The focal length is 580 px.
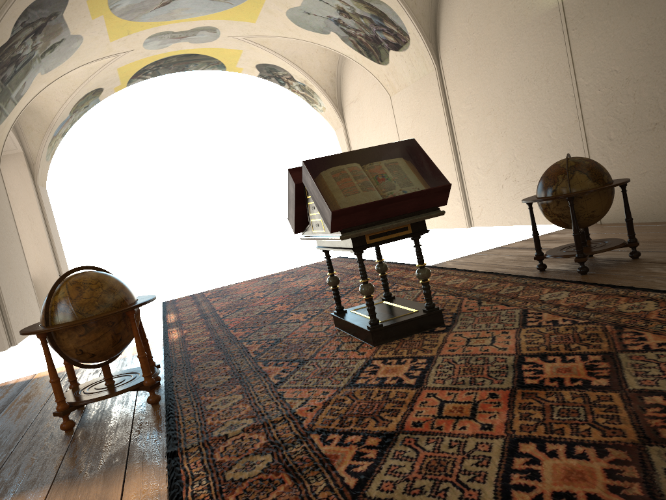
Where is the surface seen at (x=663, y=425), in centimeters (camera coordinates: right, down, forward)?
(170, 84, 297)

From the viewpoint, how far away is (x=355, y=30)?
53.0 ft

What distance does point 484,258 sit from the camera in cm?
976

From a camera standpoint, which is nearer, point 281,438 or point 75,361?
point 281,438

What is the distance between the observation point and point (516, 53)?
1184 centimetres

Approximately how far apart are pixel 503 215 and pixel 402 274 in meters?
4.99

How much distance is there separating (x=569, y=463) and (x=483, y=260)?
22.8 ft

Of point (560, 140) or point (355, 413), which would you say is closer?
point (355, 413)

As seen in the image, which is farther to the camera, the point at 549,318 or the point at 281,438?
the point at 549,318

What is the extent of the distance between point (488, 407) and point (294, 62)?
18.7 metres

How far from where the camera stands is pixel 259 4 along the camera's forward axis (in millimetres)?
16066

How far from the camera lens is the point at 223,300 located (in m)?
11.7

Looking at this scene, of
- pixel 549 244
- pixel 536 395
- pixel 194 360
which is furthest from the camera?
pixel 549 244

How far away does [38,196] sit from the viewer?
19332 mm

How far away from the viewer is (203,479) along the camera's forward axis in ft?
11.8

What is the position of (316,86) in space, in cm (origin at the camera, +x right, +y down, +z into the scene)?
(-62, -649, 2139)

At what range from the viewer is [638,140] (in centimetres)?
940

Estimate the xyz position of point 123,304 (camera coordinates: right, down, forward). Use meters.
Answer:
(-2.00, 0.41, 5.52)

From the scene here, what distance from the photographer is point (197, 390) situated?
561cm

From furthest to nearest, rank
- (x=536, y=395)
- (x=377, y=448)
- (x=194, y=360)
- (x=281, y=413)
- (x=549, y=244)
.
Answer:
(x=549, y=244) → (x=194, y=360) → (x=281, y=413) → (x=536, y=395) → (x=377, y=448)

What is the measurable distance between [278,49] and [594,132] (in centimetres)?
1254

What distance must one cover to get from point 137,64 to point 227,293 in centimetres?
1087

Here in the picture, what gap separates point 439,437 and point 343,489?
0.70m
